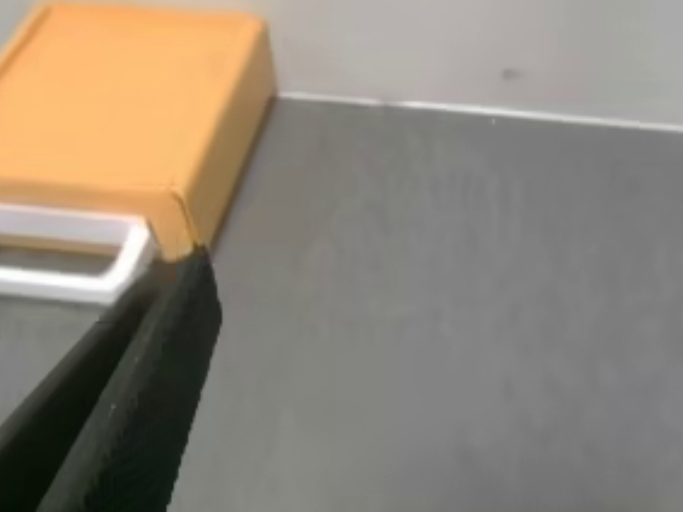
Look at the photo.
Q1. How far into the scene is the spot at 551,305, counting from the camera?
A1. About 544 mm from the camera.

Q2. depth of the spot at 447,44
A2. Depth: 656 mm.

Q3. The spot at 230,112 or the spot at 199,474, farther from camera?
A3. the spot at 230,112

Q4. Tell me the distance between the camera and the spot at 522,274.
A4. The camera is 565 mm from the spot at 522,274.

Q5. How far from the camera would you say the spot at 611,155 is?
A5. The depth is 640 mm.

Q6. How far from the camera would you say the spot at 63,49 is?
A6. About 667 mm from the camera.

